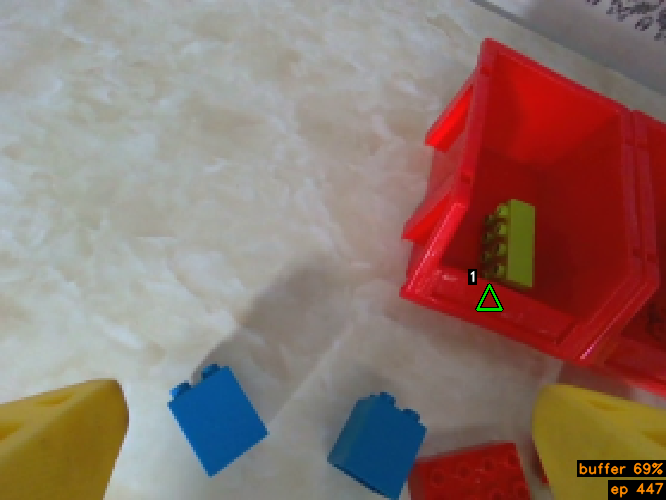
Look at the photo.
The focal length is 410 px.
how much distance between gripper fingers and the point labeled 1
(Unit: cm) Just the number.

17.8

